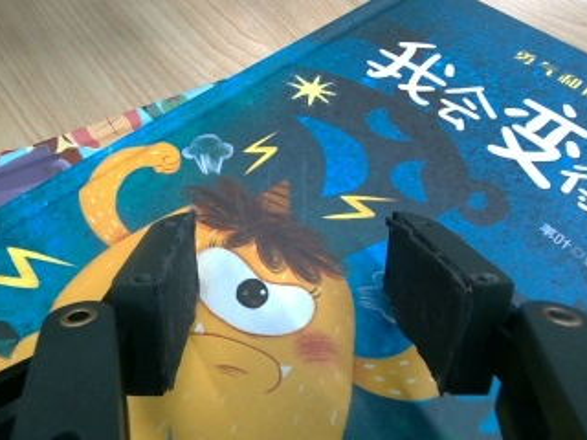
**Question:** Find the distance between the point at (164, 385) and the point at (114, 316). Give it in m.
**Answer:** approx 0.016 metres

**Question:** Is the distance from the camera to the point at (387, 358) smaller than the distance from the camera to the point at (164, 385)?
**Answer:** No.

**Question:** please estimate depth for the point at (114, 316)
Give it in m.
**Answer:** The camera is 0.064 metres from the point at (114, 316).

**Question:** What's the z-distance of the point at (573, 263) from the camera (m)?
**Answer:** 0.119 metres or so.

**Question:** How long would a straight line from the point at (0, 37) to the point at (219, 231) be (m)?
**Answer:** Roughly 0.191 metres in a straight line.

